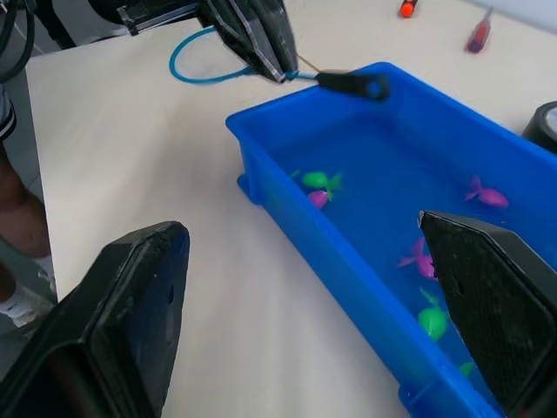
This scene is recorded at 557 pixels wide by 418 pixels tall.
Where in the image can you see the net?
(348, 83)

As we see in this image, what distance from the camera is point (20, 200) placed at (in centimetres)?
78.4

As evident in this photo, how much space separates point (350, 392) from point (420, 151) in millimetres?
246

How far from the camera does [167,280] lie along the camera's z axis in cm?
7.5

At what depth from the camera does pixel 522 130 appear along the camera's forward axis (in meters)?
0.394

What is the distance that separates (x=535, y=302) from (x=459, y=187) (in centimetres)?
30.1

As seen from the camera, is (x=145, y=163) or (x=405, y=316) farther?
(x=145, y=163)

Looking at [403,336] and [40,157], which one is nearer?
[403,336]

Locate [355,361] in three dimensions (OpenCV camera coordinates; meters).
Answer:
(0.056, 0.112, 0.244)

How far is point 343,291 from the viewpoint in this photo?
0.826 ft

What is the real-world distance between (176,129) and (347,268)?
1.016 feet

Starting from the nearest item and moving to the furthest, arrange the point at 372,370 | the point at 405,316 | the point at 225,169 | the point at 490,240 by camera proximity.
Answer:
1. the point at 490,240
2. the point at 405,316
3. the point at 372,370
4. the point at 225,169

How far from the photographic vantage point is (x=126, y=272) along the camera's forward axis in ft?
0.205

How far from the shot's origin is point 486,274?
68 mm

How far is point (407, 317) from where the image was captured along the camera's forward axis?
0.593 feet

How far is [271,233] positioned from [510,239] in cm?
25.4

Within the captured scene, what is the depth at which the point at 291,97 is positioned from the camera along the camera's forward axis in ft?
1.035

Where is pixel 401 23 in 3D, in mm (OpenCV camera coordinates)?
(227, -333, 623)
